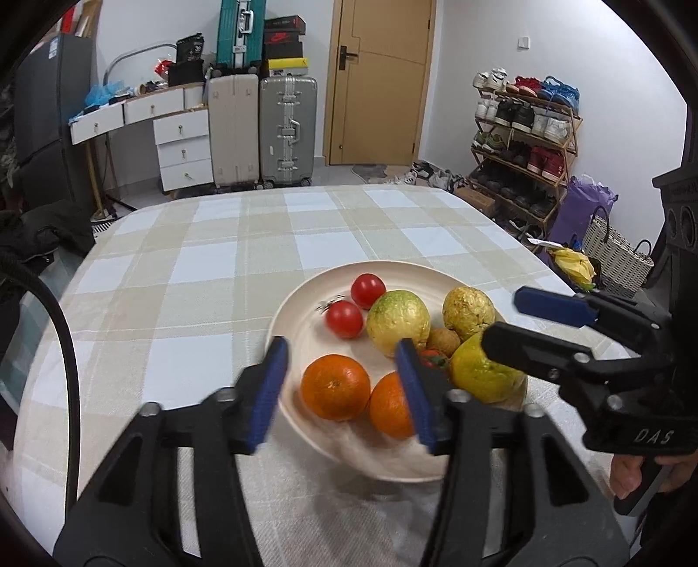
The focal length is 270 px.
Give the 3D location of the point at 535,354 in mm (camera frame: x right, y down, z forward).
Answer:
(79, 33, 86)

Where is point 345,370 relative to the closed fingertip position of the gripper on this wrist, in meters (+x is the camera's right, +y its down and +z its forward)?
(0.002, 0.029, 0.040)

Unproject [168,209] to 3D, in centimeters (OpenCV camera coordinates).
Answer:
(-33.8, -12.5, 42.8)

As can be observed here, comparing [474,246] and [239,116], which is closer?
[474,246]

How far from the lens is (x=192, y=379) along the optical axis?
0.192 m

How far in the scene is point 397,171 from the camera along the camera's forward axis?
1.979m

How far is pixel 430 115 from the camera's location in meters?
2.035

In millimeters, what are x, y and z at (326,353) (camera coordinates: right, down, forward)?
(-14, 68, 225)

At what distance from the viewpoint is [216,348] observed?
221 millimetres

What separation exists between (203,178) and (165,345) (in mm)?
1499

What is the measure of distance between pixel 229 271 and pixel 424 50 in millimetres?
2377

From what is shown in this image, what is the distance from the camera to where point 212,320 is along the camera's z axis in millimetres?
248

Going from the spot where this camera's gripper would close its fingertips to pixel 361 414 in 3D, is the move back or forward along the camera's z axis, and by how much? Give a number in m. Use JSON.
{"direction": "forward", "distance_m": 0.052}

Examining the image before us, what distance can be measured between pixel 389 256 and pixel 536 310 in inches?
9.12

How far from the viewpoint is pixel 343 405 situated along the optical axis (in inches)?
6.31

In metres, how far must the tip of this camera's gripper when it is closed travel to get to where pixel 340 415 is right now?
0.067

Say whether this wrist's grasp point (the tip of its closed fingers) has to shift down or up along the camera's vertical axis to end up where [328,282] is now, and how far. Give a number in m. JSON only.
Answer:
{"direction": "up", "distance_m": 0.026}

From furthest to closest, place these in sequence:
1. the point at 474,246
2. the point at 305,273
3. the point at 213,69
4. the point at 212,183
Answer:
the point at 212,183 > the point at 213,69 > the point at 474,246 > the point at 305,273

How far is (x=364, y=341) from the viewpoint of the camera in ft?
0.787

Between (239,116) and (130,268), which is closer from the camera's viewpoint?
(130,268)

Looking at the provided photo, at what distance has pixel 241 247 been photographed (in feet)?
1.153

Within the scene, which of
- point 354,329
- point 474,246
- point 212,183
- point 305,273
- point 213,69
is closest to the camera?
point 354,329

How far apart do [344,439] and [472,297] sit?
162 mm

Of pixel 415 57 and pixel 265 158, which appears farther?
pixel 415 57

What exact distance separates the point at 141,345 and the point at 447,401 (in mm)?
269

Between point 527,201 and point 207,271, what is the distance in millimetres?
1808

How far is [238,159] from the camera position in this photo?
53.01 inches
